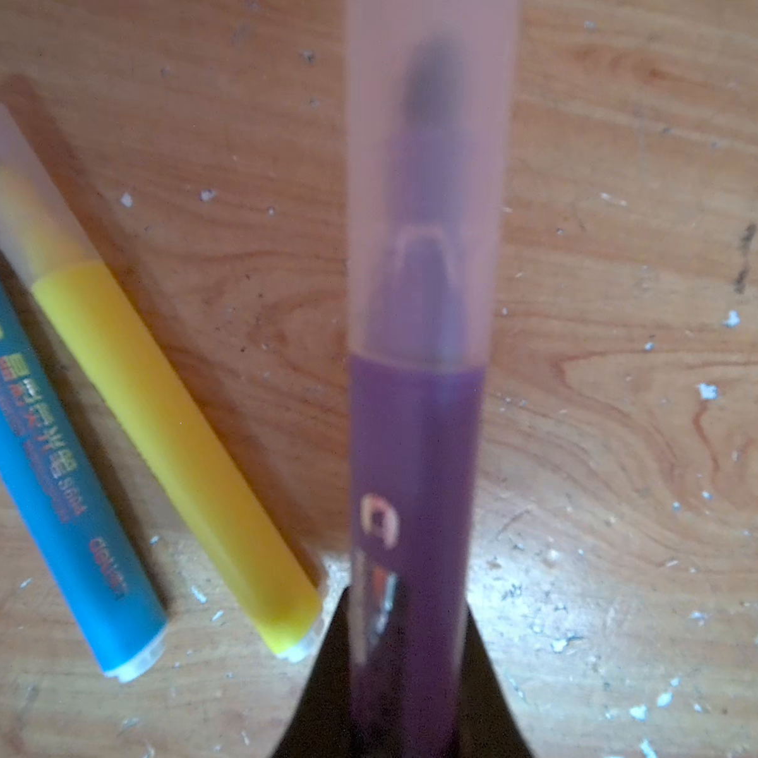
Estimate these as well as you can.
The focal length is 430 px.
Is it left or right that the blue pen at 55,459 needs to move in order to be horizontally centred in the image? Right
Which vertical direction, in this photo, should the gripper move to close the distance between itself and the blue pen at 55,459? Up
